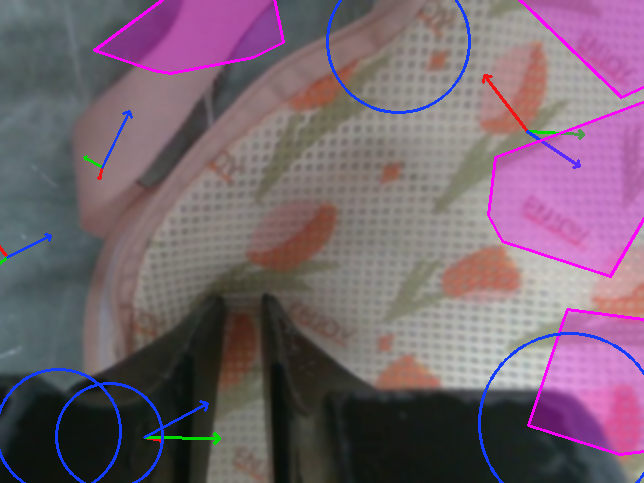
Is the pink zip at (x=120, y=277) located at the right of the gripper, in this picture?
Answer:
no
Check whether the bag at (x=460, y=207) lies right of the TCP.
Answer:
yes
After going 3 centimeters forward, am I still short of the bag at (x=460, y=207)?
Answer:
no
